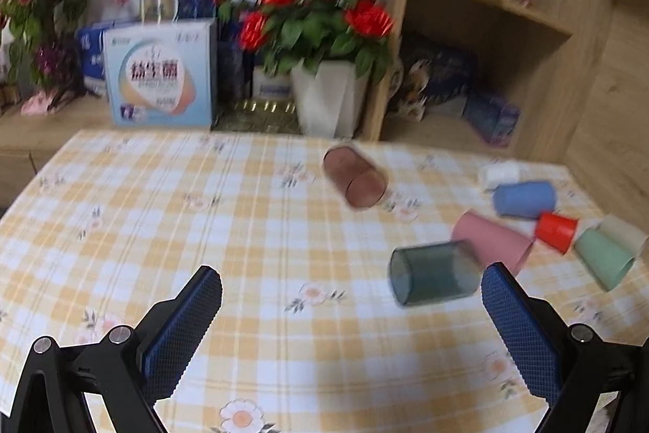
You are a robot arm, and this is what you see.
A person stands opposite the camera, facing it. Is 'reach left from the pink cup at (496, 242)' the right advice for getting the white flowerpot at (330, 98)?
no

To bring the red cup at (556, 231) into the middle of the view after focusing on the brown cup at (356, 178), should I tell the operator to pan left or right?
right

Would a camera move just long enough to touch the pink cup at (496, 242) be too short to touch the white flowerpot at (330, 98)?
yes

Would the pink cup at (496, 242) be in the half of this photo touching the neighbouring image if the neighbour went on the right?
yes

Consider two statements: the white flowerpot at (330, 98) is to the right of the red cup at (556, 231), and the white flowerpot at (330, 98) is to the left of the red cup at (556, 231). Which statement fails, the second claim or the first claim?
the first claim

